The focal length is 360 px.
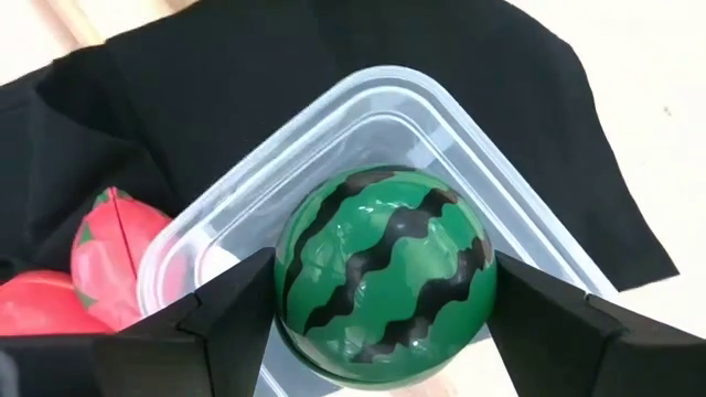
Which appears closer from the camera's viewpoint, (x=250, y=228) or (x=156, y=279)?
(x=156, y=279)

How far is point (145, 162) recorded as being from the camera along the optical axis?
0.19 m

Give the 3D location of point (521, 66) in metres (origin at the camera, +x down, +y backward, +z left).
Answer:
(-0.072, -0.190, -0.092)

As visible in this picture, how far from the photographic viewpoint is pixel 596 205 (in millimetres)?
191

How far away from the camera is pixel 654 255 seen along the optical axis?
0.19 metres

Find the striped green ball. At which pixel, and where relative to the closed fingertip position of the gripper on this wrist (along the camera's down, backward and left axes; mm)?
[384, 265], offset (-5, 31, 3)

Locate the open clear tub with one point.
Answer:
(530, 238)

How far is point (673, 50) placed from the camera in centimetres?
19.5

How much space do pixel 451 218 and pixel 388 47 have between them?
14.0 centimetres

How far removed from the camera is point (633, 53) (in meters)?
0.20

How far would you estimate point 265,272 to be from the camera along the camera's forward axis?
8.8 cm

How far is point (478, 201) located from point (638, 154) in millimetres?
131

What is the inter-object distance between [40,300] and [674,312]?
32.0cm

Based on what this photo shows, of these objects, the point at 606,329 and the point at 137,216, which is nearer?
the point at 606,329

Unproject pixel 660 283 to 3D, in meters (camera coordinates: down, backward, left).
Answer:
(0.045, -0.193, -0.170)

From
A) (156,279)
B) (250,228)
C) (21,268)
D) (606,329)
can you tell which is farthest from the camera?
(21,268)

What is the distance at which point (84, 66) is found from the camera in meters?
0.20

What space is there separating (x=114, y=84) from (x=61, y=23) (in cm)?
5.2

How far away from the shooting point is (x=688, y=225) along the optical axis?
0.20m
